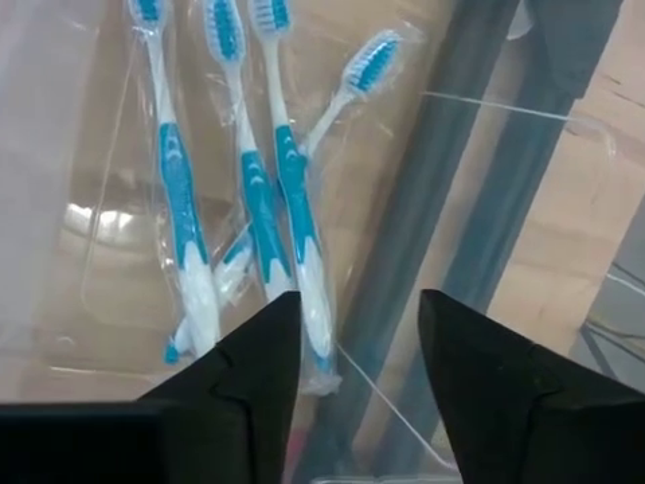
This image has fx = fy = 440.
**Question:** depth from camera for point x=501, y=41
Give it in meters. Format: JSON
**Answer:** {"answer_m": 0.215}

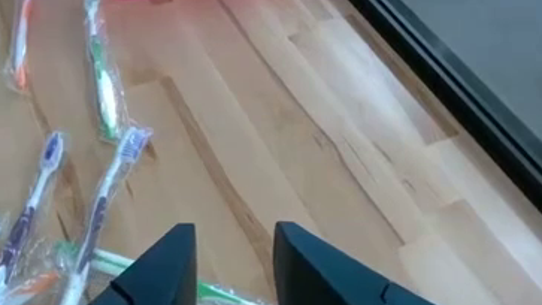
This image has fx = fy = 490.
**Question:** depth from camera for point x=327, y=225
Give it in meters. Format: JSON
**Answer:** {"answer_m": 0.380}

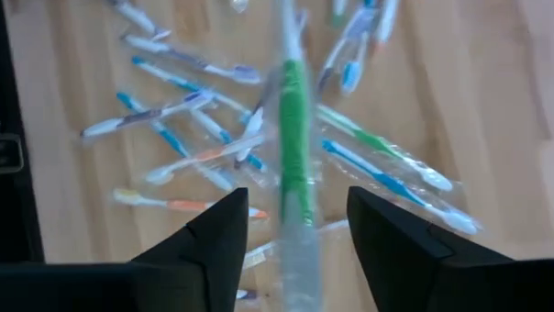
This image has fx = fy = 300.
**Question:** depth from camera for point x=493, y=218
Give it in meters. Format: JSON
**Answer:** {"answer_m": 0.298}

